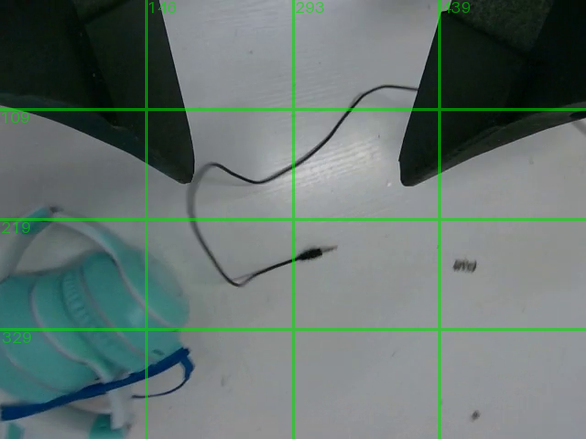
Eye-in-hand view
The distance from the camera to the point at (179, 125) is 5.1in.
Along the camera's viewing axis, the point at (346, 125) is 12.6in out.
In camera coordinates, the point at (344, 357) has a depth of 13.4in.
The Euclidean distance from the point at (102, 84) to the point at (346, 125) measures 10.6in.
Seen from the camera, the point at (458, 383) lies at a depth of 14.8in.
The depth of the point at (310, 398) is 13.3in.
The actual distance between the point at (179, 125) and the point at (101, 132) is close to 1.6in.
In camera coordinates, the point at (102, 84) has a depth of 2.9in.
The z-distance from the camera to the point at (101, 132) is 3.6in.
